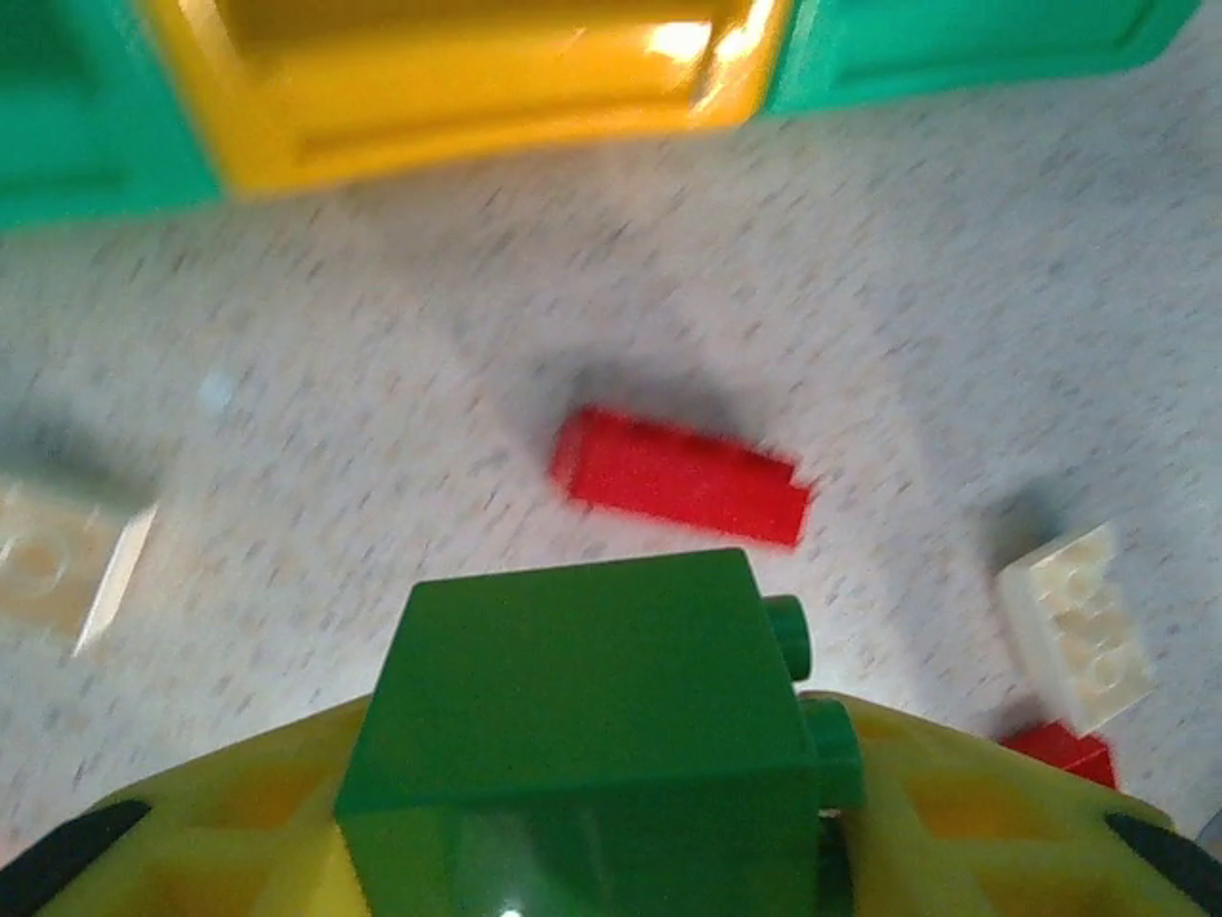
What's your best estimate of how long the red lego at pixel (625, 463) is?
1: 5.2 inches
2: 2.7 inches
2
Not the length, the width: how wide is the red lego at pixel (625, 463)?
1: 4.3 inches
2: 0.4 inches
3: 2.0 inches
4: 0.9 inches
4
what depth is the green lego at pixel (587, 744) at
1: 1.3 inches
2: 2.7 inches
2
